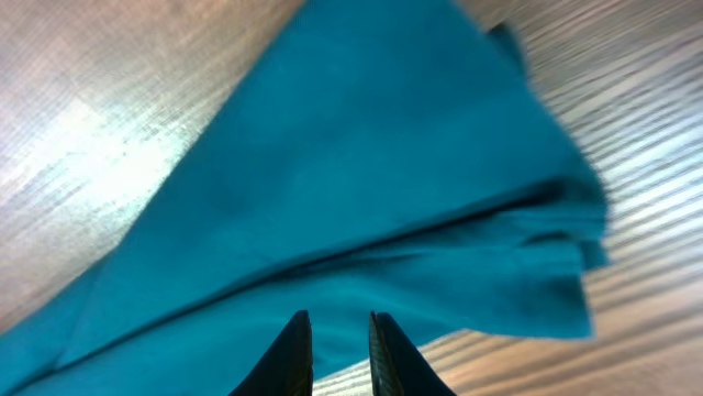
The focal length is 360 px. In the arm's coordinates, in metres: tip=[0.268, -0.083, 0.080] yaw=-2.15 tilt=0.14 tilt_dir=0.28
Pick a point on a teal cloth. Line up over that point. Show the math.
Teal cloth: pixel (381, 187)
Going straight down, the gripper lands at: (368, 207)
Error right in the image: about 0.006 m
Error up in the image: about 0.010 m
Image right, in the arm's axes = (cos(yaw), sin(yaw)) = (cos(-2.15), sin(-2.15)) = (-0.547, -0.837)
Image up, in the arm's axes = (-sin(yaw), cos(yaw)) = (0.837, -0.547)
Move = error right * image right + error up * image up = 0.006 * (-0.547, -0.837) + 0.010 * (0.837, -0.547) = (0.005, -0.010) m
Target = tip + move = (0.268, -0.083) + (0.005, -0.010) = (0.273, -0.093) m
Length of the move = sqrt(0.005^2 + (-0.010)^2) = 0.011 m
Lined up before moving (within 0.02 m)? 0.011 < 0.02, so yes
